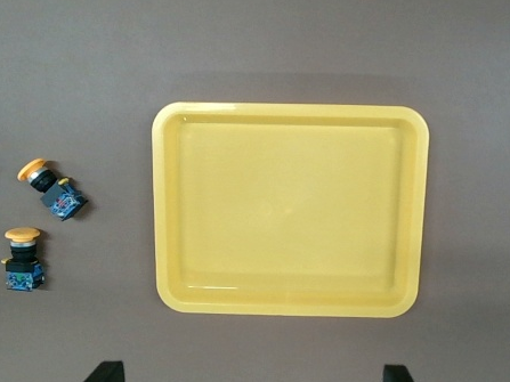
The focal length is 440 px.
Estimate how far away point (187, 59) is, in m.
0.54
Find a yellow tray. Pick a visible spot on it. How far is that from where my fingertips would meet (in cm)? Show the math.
Where the fingertips would meet: at (259, 375), depth ≈ 16.4 cm
Yellow tray: at (163, 214), depth ≈ 54.8 cm
Ahead = object depth - fingertip depth = 54.8 - 16.4 = 38.4 cm
Right of the fingertips ≈ -14.4 cm
Down from the fingertips ≈ -6.0 cm
Straight-line distance = sqrt(ahead^2 + right^2 + down^2) = sqrt(38.4^2 + (-14.4)^2 + (-6.0)^2) = 41.4 cm
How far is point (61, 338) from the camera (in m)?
0.61
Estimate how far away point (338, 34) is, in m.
0.54
